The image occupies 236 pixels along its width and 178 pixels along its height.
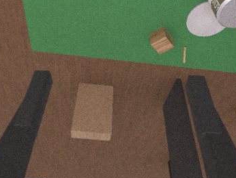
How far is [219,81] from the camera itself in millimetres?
2028

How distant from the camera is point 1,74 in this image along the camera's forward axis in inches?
79.02

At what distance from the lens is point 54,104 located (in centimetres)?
236.4

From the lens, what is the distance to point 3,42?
5.586 ft
